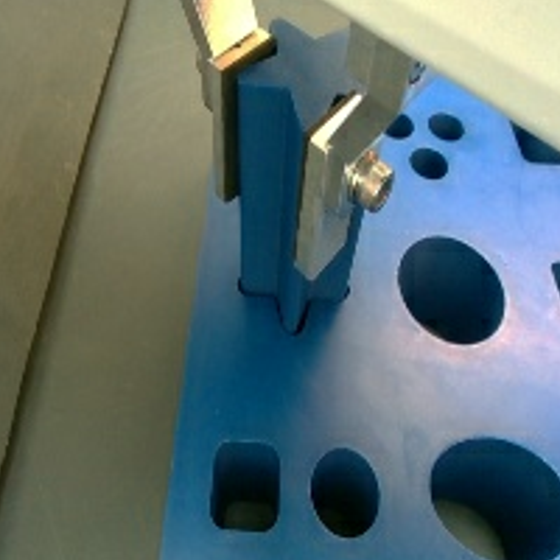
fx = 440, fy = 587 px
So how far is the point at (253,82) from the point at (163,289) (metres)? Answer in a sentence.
The vector from the point at (253,82) to the point at (163,289) has a length of 0.141 metres.
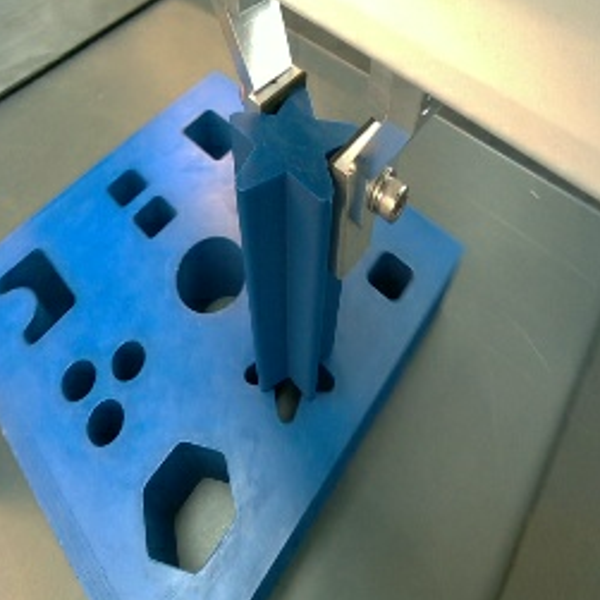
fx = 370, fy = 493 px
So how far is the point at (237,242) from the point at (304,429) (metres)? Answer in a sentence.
The vector from the point at (237,242) to the point at (304,429) has a length of 0.098 metres.
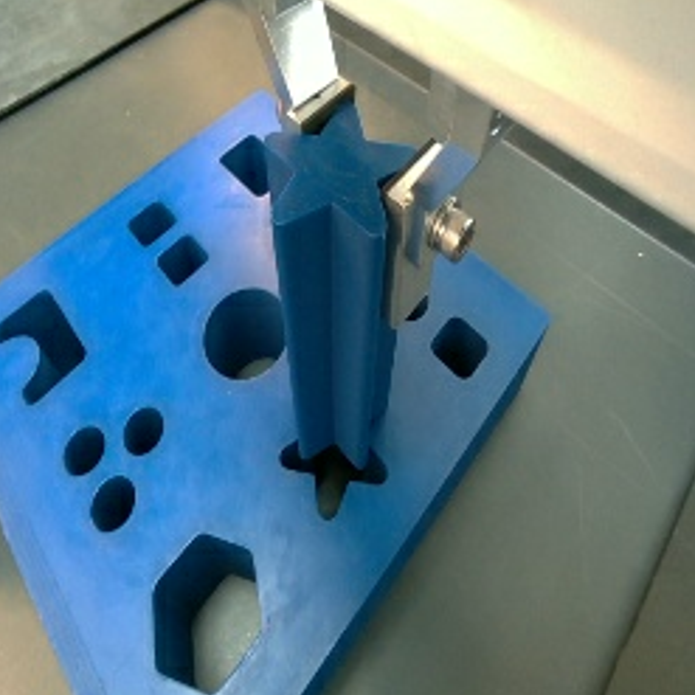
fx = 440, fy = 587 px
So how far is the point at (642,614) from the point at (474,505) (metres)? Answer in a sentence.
The vector from the point at (642,614) to the point at (474,505) has a length of 0.080 metres.
